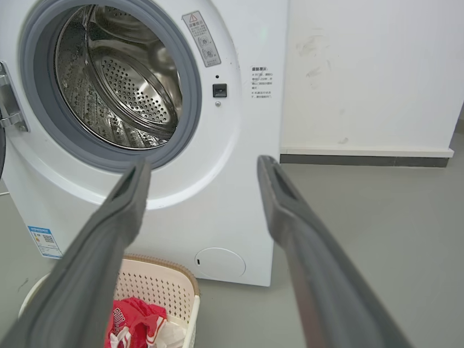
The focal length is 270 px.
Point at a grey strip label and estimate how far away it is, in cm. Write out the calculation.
Location: (194, 21)
Endpoints: (190, 13), (215, 65)
Apparent size = sqrt((215 - 190)^2 + (65 - 13)^2) = 58 px
Actual size: about 8.2 cm
Distance = focal length * actual size / apparent size = 270 * 8.2 / 58 = 38.2 cm
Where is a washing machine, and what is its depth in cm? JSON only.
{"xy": [94, 62], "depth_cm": 81.8}
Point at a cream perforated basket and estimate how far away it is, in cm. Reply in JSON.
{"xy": [155, 280], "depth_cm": 57.6}
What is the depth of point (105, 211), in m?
0.09
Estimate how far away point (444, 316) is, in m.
0.54
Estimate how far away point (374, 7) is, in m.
0.81
